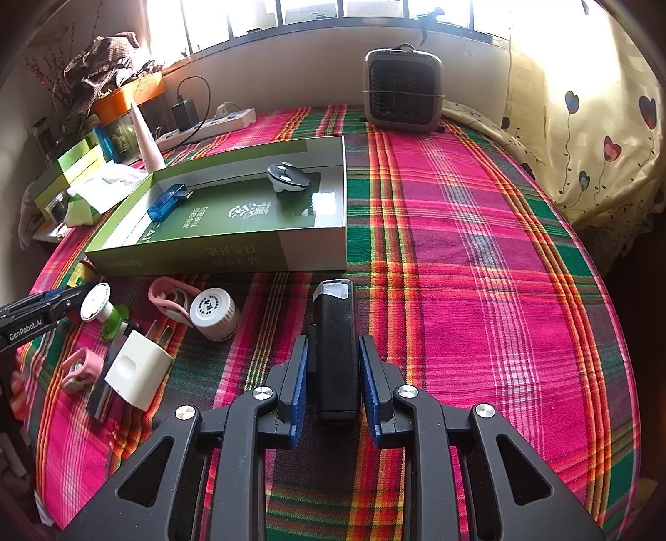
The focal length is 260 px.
Checking: how far is pixel (133, 142) from my camera right now? Give it in centimetres. Just the number. Answer: 46.9
Which object lies further away from the lens, pixel (155, 132) or pixel (167, 311)? Answer: pixel (155, 132)
What's farther from the viewpoint: pixel (147, 309) or pixel (505, 334)? Answer: pixel (147, 309)
